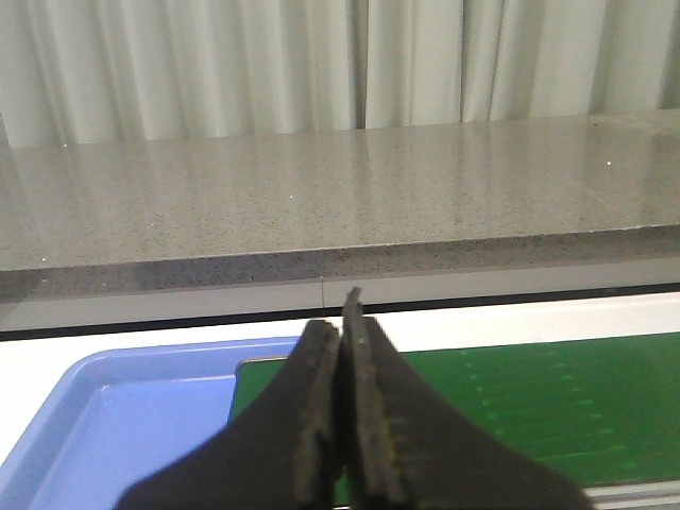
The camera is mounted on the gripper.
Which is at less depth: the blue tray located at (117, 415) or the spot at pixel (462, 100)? The blue tray located at (117, 415)
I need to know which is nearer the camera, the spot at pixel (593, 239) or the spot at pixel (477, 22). The spot at pixel (593, 239)
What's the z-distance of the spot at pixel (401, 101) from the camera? 46.2 inches
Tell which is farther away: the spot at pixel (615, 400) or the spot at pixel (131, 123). The spot at pixel (131, 123)
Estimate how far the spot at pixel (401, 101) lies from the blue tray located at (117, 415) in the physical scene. 35.2 inches
